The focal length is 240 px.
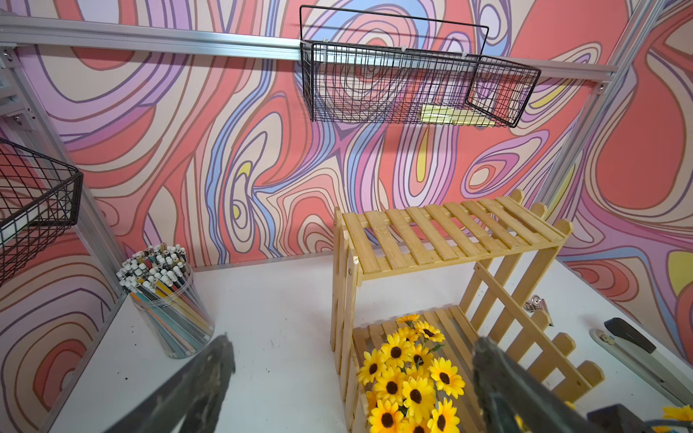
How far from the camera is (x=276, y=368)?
0.43m

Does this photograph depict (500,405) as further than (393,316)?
No

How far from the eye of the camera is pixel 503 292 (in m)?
0.41

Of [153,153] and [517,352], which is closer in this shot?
[517,352]

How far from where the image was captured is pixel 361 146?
0.58 meters

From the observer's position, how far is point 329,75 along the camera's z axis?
1.598 ft

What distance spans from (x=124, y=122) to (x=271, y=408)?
0.53 metres

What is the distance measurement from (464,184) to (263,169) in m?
0.56

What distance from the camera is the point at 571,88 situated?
24.87 inches

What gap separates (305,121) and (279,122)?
0.05 m

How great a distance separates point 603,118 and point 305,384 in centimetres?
93.5

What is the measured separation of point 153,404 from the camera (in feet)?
0.21

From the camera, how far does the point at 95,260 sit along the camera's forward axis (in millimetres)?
513

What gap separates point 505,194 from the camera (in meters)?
0.77

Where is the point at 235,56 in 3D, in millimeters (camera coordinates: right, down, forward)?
(-190, -249, 410)

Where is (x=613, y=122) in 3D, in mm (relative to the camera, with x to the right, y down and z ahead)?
(686, -218, 625)

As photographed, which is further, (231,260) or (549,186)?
(549,186)
